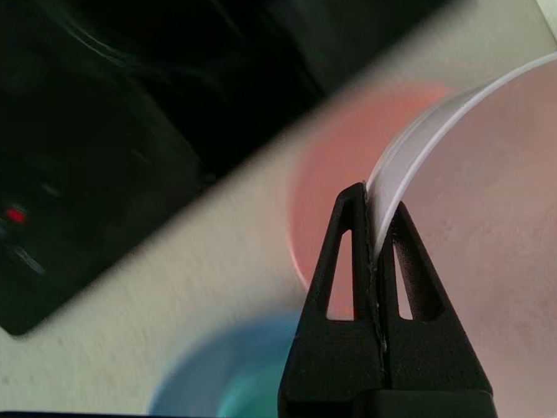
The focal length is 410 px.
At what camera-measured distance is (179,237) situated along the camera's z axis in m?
0.311

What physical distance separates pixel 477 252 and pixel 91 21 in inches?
11.16

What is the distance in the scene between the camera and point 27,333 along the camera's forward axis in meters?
0.306

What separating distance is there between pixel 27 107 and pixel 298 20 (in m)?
0.196

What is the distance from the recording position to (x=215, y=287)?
0.320m

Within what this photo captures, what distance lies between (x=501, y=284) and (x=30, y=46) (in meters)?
0.320

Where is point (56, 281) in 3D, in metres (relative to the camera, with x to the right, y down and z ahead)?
(-0.154, 0.051, 0.302)

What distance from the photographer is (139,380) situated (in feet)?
1.048

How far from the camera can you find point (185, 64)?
29.7 cm

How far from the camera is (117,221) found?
303mm

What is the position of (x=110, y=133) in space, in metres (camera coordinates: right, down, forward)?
(-0.115, -0.052, 0.296)

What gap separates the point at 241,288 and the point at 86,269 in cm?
11.1

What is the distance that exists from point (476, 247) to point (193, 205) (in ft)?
0.673

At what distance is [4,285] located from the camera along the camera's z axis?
297mm

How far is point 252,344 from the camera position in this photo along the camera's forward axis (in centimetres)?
32.8

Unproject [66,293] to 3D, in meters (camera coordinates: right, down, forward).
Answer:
(-0.149, 0.061, 0.304)

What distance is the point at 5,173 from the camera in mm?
290

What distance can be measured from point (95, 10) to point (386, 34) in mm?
209

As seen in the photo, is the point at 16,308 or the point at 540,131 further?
the point at 16,308

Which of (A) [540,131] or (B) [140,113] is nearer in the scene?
(A) [540,131]
